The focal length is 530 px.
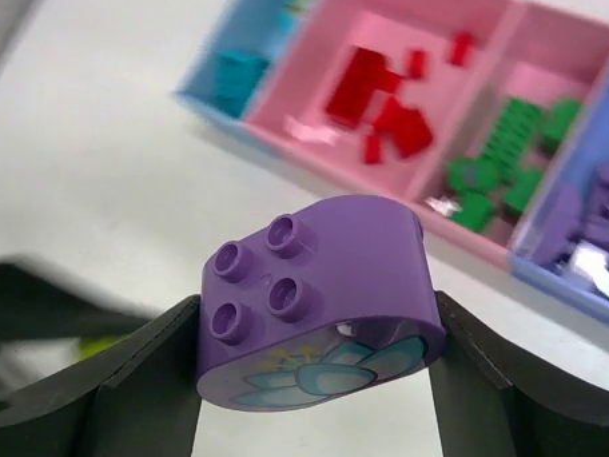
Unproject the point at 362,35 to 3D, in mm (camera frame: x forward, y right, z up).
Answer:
(476, 53, 174)

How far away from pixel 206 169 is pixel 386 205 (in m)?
0.406

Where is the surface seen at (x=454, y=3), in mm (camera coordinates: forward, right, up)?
(400, 116, 173)

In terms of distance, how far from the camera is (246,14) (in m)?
0.467

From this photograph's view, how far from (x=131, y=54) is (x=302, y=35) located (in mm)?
249

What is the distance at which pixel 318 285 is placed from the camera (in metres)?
0.111

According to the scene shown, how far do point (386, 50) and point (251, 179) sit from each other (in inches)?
6.56

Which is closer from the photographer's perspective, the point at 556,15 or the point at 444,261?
the point at 556,15

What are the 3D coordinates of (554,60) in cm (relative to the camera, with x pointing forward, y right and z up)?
(39.0, 19.1, 12.8)

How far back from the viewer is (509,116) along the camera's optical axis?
1.299 ft

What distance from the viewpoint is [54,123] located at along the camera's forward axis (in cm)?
60.5

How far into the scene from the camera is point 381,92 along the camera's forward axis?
45.1 centimetres

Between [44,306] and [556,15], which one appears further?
[556,15]

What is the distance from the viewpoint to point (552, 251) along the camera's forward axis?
1.122 ft

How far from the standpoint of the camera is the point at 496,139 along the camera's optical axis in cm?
39.4

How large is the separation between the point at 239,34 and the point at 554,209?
0.304 metres

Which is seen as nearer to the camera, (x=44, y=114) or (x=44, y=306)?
(x=44, y=306)

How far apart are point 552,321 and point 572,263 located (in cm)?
5.1

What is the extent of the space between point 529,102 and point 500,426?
36.8 centimetres

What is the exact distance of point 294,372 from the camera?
12.2 cm

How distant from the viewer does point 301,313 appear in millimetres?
107

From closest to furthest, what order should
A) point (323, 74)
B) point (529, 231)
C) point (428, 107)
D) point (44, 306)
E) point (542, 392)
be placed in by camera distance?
point (542, 392) → point (44, 306) → point (529, 231) → point (428, 107) → point (323, 74)

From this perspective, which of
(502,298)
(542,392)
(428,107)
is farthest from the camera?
(428,107)
